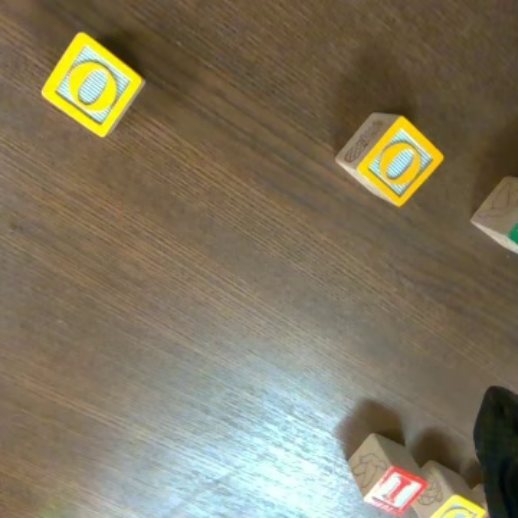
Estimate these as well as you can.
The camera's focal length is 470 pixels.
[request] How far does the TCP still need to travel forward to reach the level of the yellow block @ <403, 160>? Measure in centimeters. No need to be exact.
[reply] about 14 centimeters
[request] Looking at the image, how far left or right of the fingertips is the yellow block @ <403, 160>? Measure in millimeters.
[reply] right: 86 millimeters
